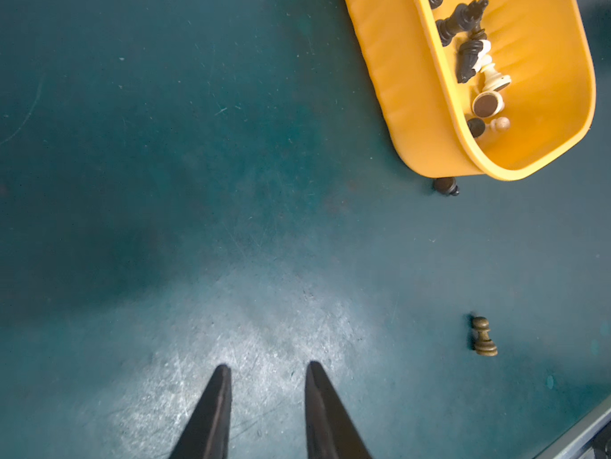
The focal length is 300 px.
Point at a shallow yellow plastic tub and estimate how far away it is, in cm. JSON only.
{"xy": [531, 21], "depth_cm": 24.3}
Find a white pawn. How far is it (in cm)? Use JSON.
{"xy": [499, 81], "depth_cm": 26.0}
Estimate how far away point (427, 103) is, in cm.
18.7
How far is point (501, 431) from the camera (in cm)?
26.2
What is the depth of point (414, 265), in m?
0.235
